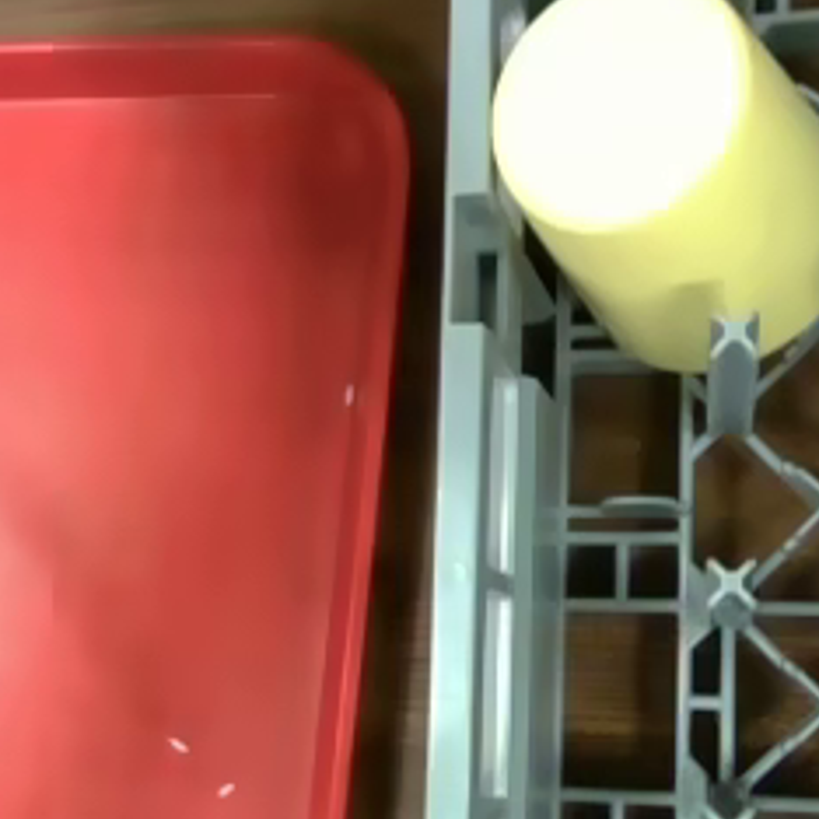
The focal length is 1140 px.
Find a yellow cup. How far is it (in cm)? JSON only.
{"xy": [677, 173], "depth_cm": 23.3}
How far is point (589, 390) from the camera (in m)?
0.333
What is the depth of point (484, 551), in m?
0.243
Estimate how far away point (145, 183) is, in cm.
37.8
